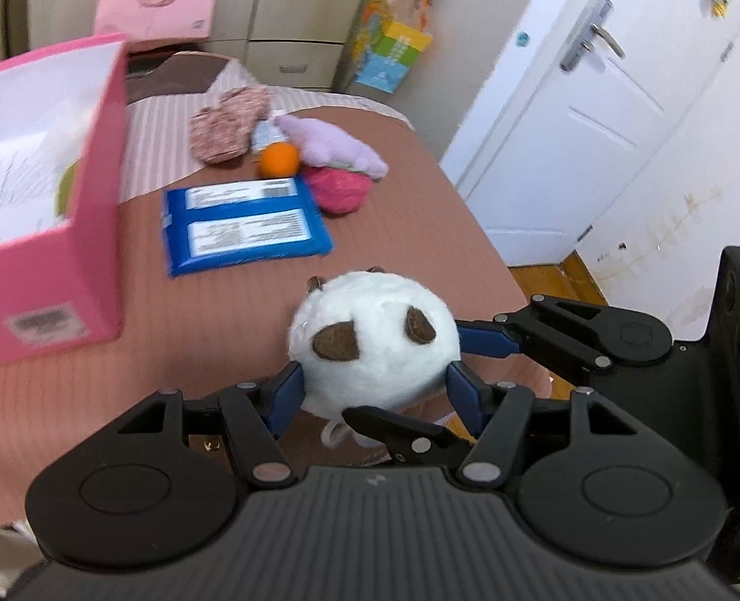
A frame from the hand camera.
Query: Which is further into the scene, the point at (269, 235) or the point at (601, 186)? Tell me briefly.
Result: I think the point at (601, 186).
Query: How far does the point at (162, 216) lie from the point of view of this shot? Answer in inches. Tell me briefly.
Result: I'd say 10.1 inches.
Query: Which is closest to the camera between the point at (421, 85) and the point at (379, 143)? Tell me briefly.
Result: Pretty sure it's the point at (379, 143).
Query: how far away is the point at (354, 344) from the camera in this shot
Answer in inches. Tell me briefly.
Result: It's 5.5 inches away.
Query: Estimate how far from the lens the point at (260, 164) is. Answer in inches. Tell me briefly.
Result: It's about 11.5 inches away.
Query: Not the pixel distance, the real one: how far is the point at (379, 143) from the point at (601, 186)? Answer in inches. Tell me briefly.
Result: About 42.4 inches.
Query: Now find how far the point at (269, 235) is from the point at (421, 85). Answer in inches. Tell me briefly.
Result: Just about 28.4 inches.
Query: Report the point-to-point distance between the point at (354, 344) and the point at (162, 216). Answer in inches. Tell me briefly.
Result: It comes to 8.7 inches.
